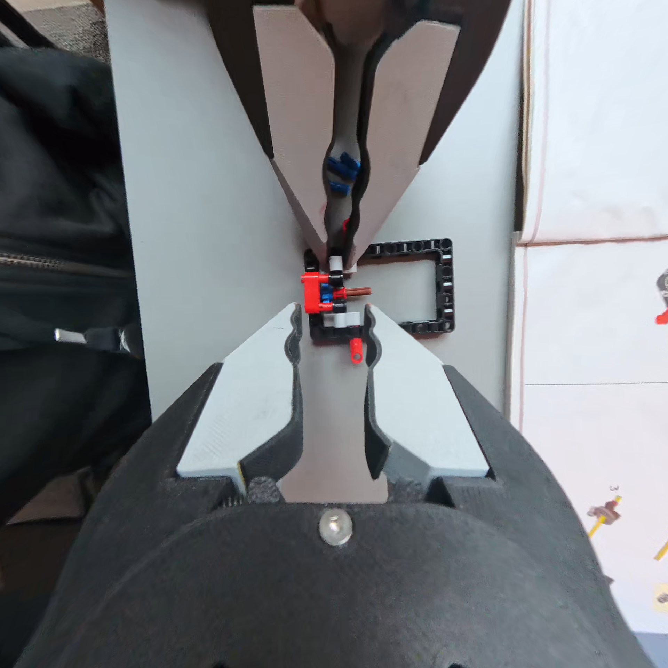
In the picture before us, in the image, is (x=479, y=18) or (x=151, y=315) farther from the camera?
(x=151, y=315)

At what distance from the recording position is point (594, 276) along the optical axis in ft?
0.531

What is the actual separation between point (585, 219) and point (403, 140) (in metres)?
0.119

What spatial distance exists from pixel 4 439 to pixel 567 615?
0.265 m

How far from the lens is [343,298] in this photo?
17.2 cm

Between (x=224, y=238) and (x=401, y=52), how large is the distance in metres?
0.134

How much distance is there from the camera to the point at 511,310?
0.170 meters

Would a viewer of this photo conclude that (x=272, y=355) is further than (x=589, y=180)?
No

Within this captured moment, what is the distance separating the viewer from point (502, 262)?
0.557 feet

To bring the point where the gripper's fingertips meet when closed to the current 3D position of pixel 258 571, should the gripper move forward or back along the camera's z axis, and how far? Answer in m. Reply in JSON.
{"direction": "back", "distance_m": 0.108}

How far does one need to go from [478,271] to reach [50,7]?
1.468 metres

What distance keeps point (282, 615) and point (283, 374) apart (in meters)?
0.057

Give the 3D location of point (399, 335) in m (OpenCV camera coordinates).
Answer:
(0.025, 0.001, 0.109)

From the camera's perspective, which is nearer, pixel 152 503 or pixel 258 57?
pixel 152 503

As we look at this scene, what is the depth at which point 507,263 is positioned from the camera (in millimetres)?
170

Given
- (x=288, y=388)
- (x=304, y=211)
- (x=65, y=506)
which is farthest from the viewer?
(x=65, y=506)

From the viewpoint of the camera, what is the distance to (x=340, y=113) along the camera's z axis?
0.166 meters

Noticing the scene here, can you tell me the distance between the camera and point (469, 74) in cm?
9.7

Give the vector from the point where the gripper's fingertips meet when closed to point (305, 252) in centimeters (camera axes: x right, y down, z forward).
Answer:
(-1.7, -3.5, 1.6)

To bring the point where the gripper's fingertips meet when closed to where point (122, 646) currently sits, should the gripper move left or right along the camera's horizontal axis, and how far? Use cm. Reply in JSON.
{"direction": "left", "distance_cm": 2.8}

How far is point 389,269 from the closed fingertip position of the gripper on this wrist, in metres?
0.050

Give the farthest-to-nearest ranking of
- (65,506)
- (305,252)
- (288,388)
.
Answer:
(65,506)
(305,252)
(288,388)

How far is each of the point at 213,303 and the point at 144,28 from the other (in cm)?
16.7

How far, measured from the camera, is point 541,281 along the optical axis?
0.165 m

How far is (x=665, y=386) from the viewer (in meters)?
0.167

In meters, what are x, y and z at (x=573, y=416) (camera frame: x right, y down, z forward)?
(0.150, 0.052, 0.175)

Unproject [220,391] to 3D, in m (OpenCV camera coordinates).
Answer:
(-0.034, 0.017, 0.083)
